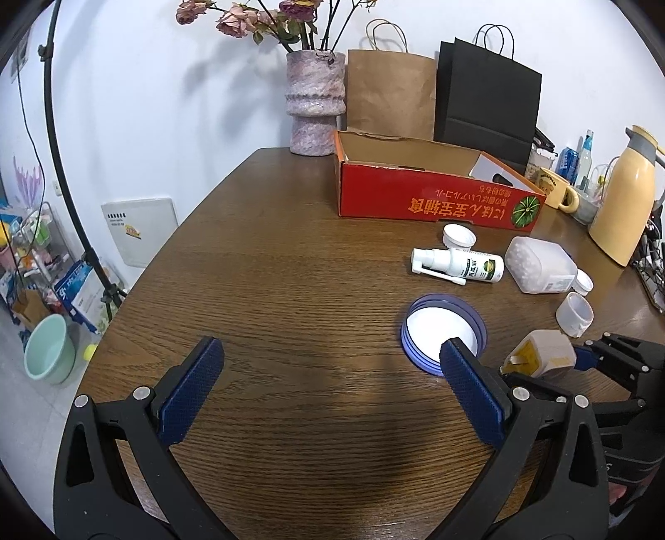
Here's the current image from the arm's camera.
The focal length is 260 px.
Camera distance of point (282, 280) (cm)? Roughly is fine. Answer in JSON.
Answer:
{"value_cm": 22}
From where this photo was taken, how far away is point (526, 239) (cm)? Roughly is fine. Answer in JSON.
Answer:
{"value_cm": 22}
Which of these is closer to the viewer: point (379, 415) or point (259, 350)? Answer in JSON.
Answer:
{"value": "point (379, 415)"}
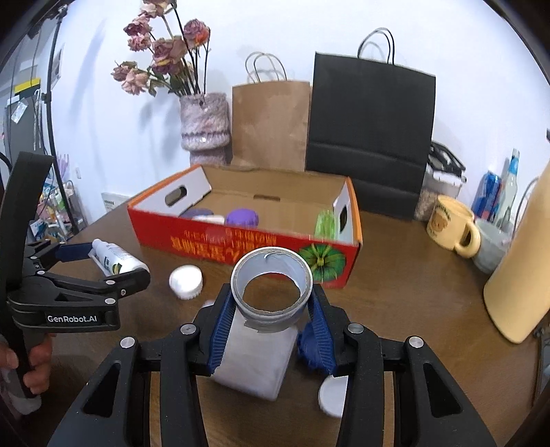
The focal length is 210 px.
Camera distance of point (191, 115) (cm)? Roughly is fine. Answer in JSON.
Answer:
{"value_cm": 42}
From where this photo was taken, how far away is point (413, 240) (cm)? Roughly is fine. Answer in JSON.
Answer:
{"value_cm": 33}
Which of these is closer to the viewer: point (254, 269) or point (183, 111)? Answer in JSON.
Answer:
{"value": "point (254, 269)"}
